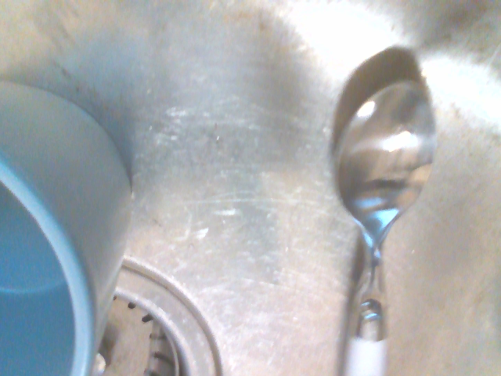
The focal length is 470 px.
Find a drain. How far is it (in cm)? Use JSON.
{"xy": [157, 334], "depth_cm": 20.7}
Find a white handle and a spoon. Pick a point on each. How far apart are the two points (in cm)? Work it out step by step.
White handle: at (365, 356), depth ≈ 19.4 cm
Spoon: at (387, 146), depth ≈ 16.1 cm
Difference across the image ≈ 8.2 cm
Depth difference = 19.4 - 16.1 = 3.3 cm
Total distance = √(difference across the image² + depth difference²) = √(8.2² + 3.3²) = 8.8 cm
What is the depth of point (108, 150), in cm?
15.4
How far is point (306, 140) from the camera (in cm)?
16.9
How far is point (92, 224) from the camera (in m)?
0.106
